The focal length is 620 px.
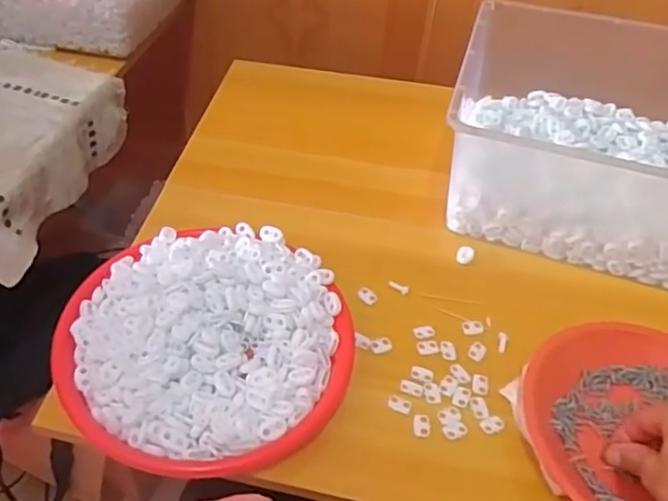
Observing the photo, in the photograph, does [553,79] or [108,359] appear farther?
[553,79]

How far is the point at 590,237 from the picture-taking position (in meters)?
0.61

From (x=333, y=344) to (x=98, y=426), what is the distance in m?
0.19

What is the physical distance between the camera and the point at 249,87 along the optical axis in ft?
2.60

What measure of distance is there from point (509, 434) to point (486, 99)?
42.6 centimetres

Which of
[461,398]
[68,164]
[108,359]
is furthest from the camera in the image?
[68,164]

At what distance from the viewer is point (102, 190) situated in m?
1.12

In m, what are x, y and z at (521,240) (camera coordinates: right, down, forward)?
(0.183, -0.012, 0.638)

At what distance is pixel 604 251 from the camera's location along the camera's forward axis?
620 millimetres

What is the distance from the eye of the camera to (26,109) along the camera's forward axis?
72.5 cm

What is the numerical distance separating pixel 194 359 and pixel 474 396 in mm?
229

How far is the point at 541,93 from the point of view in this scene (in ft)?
2.55

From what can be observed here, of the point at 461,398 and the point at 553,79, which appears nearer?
the point at 461,398

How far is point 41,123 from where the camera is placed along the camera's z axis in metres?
0.71

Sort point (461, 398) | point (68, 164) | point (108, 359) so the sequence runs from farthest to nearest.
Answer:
point (68, 164) > point (461, 398) > point (108, 359)

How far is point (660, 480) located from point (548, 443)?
0.273 feet

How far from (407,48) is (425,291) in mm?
546

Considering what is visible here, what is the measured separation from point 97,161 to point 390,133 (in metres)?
0.39

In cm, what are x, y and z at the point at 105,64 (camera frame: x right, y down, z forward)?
(-31.7, -25.9, 81.6)

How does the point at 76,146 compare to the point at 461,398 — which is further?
the point at 76,146

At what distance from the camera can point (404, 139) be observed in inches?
30.49

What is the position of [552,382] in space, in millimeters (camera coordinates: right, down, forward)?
(171, 103, 522)

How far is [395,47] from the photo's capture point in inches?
39.50
